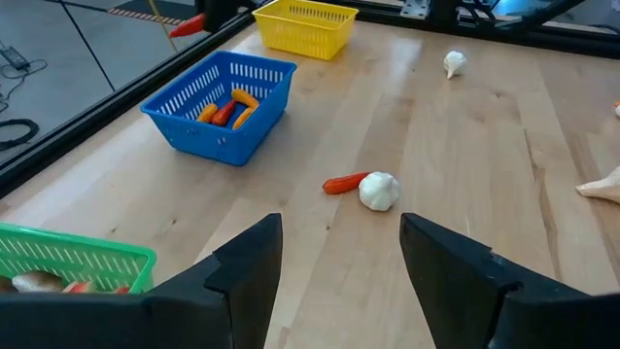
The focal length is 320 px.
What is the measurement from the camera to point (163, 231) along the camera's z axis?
0.274 meters

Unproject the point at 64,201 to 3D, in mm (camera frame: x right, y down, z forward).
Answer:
(-231, 26, 296)

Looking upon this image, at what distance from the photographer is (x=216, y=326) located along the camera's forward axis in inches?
2.08

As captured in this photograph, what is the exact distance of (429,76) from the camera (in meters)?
0.494

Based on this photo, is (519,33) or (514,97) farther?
(519,33)

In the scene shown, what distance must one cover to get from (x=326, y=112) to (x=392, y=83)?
13.2 centimetres

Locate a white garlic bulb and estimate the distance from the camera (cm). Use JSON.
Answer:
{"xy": [378, 191], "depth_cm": 28.4}

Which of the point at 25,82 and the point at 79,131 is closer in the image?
the point at 79,131

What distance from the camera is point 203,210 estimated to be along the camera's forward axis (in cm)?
29.2

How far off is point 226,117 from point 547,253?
357 millimetres

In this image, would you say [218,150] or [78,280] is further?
[218,150]

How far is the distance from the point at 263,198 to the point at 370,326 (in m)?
0.148

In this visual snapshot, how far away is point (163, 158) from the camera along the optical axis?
1.121 feet

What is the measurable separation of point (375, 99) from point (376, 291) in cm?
28.1

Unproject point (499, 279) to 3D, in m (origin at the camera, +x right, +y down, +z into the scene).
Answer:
(0.038, 0.021, 0.062)

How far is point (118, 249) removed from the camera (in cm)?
19.6

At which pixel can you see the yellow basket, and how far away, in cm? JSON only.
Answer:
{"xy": [302, 26], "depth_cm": 49.4}

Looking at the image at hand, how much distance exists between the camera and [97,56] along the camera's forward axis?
93.48 inches

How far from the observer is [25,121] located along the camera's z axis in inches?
70.49
